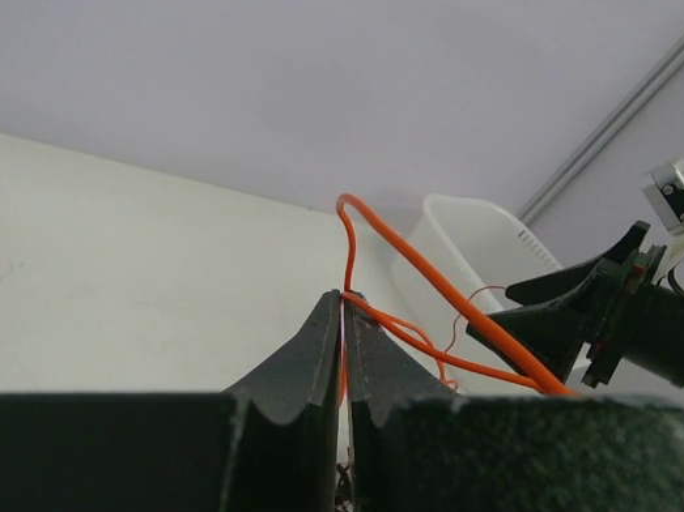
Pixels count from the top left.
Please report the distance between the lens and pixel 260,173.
Roughly 0.820 meters
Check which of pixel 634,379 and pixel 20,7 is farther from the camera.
Pixel 634,379
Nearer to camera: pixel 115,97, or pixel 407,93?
Pixel 115,97
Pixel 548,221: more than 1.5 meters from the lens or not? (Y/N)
N
